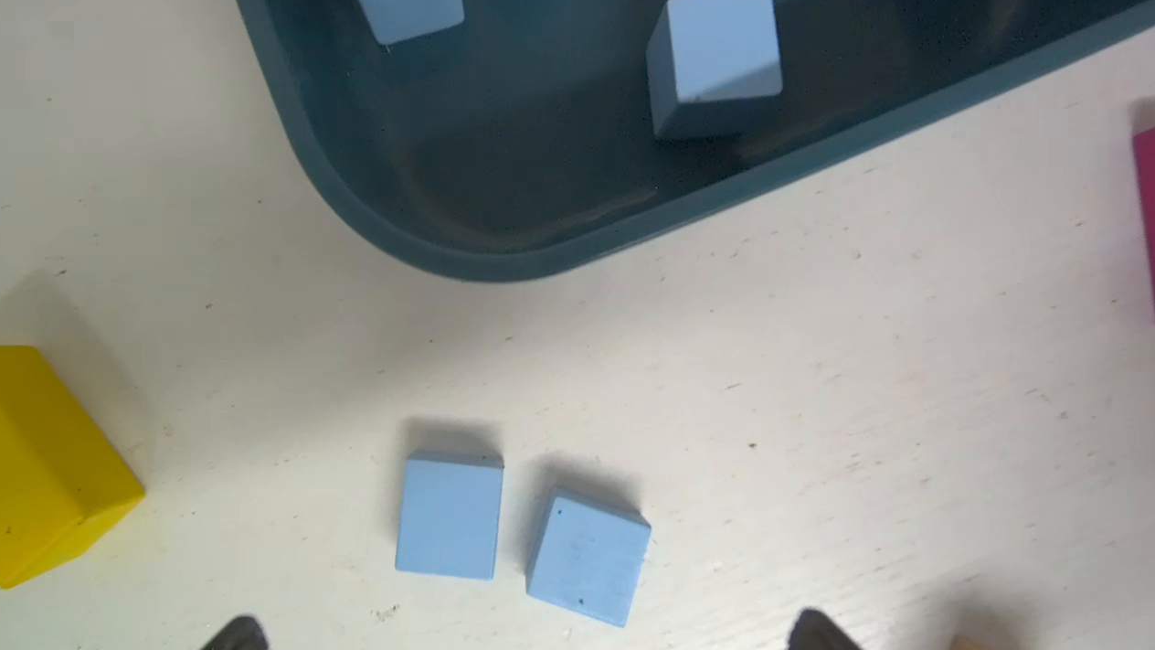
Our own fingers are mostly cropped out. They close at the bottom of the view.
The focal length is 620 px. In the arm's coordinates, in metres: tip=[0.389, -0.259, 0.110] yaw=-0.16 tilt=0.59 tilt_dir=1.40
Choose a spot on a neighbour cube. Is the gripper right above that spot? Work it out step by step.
Neighbour cube: pixel (588, 557)
Where the gripper would land: (531, 509)
Gap right in the image ≈ 0.017 m
Gap up in the image ≈ -0.009 m
Image right, in the arm's axes = (cos(yaw), sin(yaw)) = (cos(-0.16), sin(-0.16)) = (0.987, -0.159)
Image up, in the arm's axes = (-sin(yaw), cos(yaw)) = (0.159, 0.987)
Move = gap right * image right + gap up * image up = 0.017 * (0.987, -0.159) + (-0.009) * (0.159, 0.987) = (0.015, -0.012) m
Goal = tip + move = (0.389, -0.259) + (0.015, -0.012) = (0.404, -0.271) m
Length of the move = sqrt(0.015^2 + (-0.012)^2) = 0.019 m
Lined up (within 0.02 m)? 0.019 < 0.02, so yes
